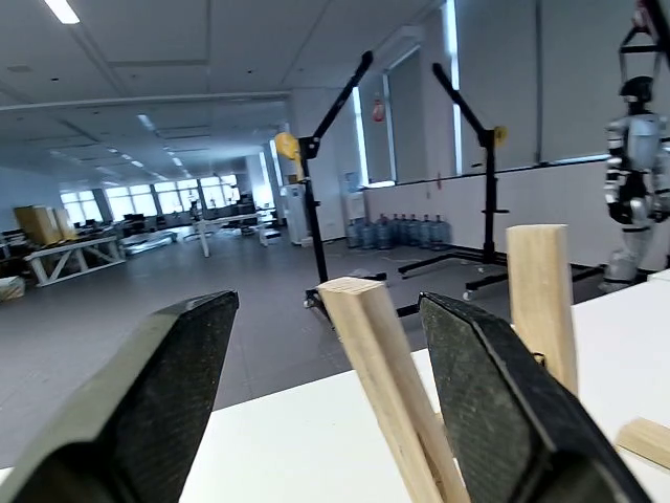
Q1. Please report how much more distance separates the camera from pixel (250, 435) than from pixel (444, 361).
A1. Something like 12.3 inches.

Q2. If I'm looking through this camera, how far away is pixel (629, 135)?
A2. Its depth is about 55.5 inches.

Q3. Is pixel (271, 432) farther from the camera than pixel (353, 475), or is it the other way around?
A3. Probably pixel (271, 432).

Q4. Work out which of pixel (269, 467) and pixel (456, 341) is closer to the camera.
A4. Pixel (456, 341) is closest.

